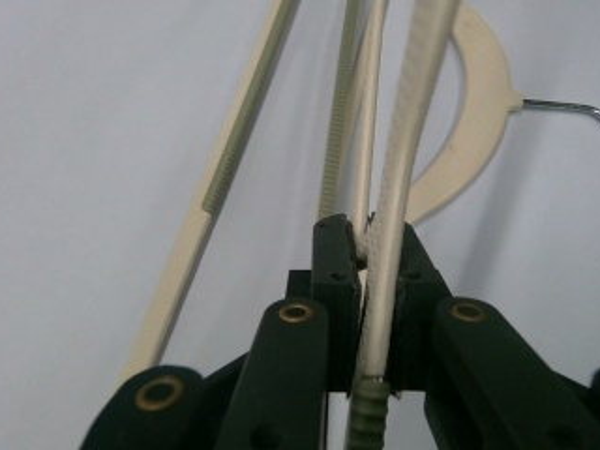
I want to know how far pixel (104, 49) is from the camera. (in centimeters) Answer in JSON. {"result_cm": 24.7}
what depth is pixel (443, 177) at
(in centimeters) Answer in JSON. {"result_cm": 16.2}
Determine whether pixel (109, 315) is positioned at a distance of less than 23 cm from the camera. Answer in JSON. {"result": true}
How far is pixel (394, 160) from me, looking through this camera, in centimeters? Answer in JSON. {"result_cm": 7.5}
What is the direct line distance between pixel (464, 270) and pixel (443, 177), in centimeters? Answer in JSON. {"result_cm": 3.9}
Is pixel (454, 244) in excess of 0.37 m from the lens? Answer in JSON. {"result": false}
